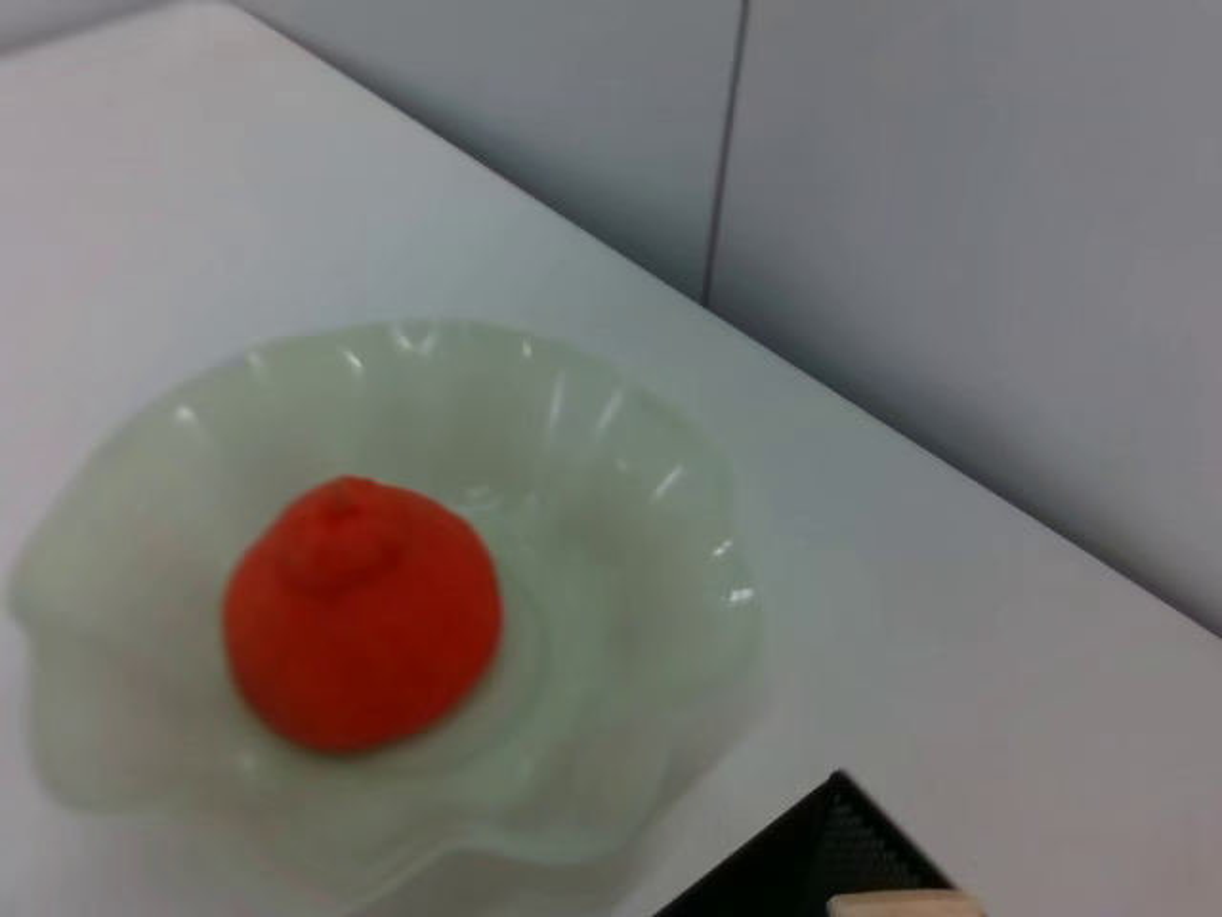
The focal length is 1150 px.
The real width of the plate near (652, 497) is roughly 23 cm.
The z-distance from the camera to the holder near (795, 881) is 26 cm.
